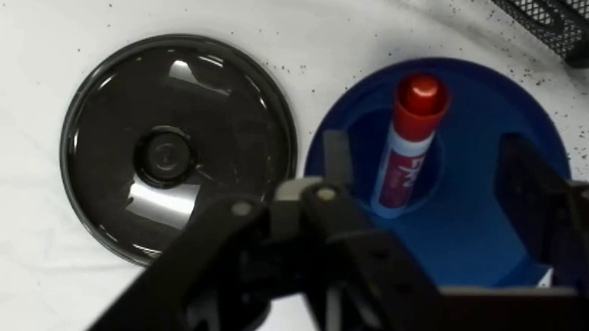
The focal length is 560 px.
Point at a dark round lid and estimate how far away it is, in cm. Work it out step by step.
Position in the image: (177, 136)
Endpoints: (67, 194), (272, 80)
Span in the image = sqrt((272 - 67)**2 + (194 - 80)**2) = 235 px
Actual span ~ 11.8 cm
Distance = focal length * actual span / span in the image = 560 * 11.8 / 235 = 28.1 cm
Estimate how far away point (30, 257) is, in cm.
29.0
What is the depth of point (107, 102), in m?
0.28
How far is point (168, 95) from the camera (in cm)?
28.4
